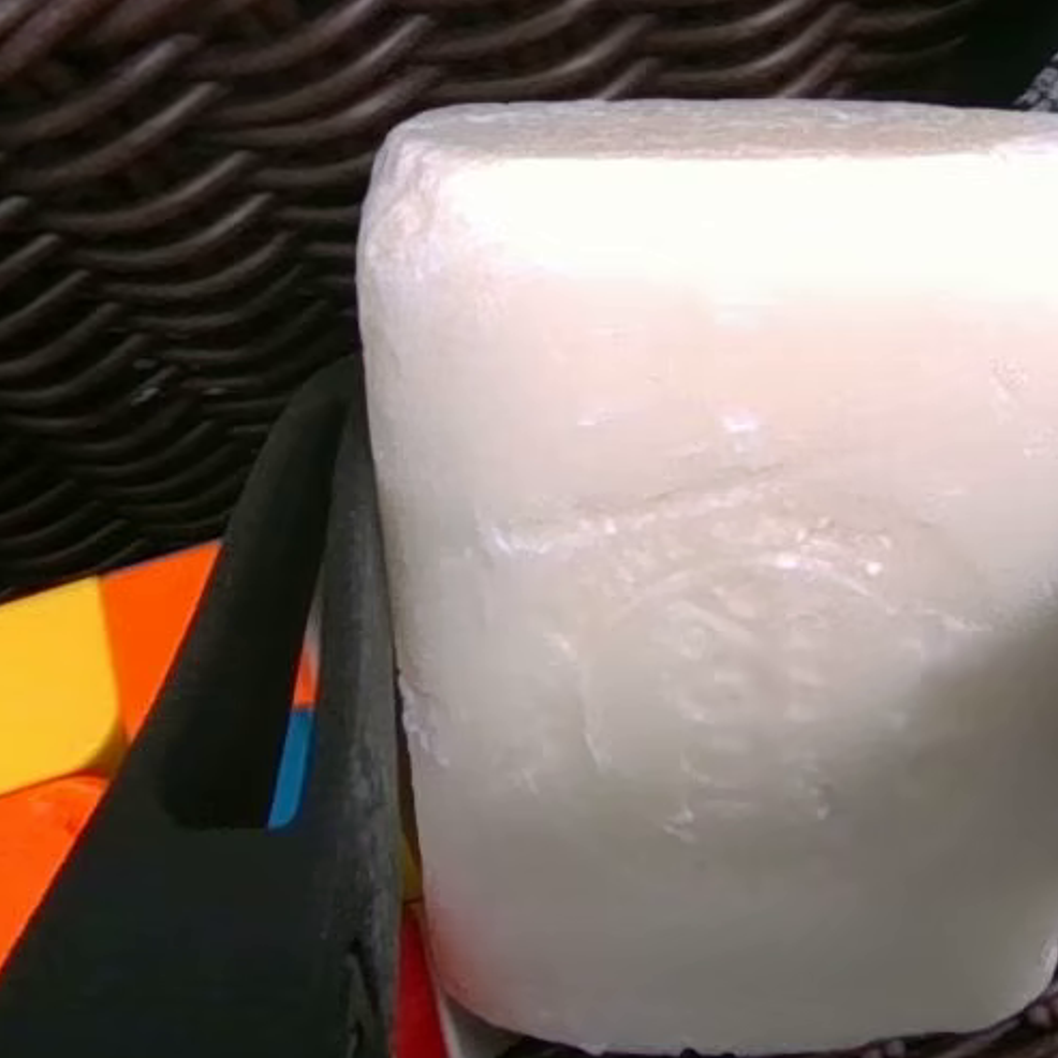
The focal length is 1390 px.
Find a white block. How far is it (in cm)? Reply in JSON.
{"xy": [765, 331], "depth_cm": 10.2}
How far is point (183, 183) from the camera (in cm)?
12.7
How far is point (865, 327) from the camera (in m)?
0.10
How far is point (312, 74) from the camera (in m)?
0.12
